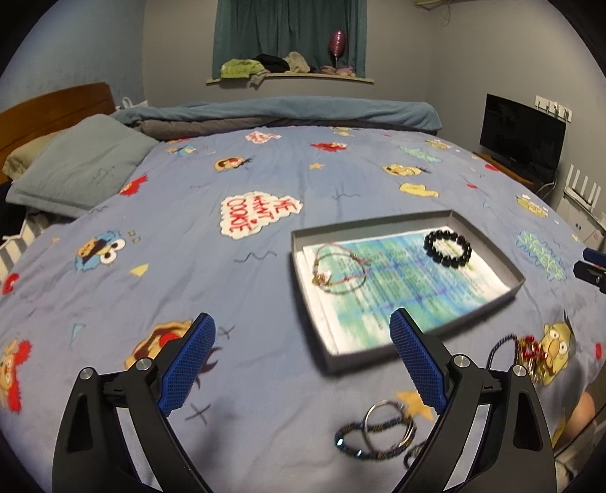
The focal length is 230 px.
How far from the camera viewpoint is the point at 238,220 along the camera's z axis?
0.391 metres

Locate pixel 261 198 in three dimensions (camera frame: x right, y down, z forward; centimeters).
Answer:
(-8.1, -9.5, 45.0)

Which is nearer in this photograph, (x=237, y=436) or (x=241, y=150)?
(x=237, y=436)

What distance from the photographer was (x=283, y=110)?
1010 mm

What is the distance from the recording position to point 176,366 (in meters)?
0.067

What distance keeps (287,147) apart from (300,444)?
2.582ft

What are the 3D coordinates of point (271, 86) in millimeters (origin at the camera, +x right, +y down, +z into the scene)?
(-300, -1505, 1821)

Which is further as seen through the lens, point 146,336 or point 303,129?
point 303,129

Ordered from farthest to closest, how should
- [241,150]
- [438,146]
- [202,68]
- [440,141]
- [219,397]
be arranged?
[202,68]
[440,141]
[438,146]
[241,150]
[219,397]

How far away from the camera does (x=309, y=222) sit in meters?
0.385

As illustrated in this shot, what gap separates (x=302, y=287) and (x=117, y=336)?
0.763 ft

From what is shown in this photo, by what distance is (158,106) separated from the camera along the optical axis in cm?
165.9

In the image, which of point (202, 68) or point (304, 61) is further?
point (304, 61)

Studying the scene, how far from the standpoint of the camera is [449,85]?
5.082 feet

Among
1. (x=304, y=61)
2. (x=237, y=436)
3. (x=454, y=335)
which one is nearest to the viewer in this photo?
(x=237, y=436)

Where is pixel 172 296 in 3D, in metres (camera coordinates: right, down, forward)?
(-0.164, 0.062, 0.258)

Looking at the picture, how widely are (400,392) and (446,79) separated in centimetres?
263.1

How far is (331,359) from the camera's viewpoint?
0.565ft

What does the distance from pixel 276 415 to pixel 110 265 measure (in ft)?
1.115

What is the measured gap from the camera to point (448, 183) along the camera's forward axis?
0.533 meters

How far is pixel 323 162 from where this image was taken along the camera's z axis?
2.034 feet

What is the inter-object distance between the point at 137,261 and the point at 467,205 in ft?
2.163

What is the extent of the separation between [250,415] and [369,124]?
1262 mm
